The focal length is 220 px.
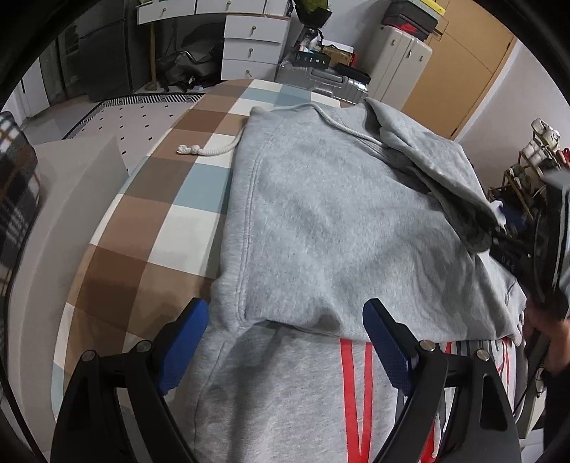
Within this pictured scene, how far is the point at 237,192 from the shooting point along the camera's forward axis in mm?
192

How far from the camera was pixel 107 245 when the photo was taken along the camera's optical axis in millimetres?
156

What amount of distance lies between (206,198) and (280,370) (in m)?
0.17

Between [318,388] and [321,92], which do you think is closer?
[318,388]

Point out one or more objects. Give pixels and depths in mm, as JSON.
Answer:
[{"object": "soft grey hooded sweatshirt", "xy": [321, 221], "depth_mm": 188}]

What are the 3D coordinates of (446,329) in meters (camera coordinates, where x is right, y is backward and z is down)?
(0.164, -0.163, 0.088)

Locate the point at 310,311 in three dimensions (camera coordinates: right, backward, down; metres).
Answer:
(0.018, -0.144, 0.047)

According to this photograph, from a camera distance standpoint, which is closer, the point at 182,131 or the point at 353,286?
the point at 353,286

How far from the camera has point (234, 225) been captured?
0.17 metres

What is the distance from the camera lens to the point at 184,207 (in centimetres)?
19.2

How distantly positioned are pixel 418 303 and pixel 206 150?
10.94 inches

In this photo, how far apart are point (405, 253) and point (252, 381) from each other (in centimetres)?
17.5

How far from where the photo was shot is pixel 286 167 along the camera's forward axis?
21.8cm

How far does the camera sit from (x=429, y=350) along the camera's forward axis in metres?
0.06

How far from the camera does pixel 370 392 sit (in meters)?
0.14

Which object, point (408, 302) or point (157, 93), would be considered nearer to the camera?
point (408, 302)

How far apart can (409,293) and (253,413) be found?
0.538 feet

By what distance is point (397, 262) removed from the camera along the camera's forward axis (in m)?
0.18
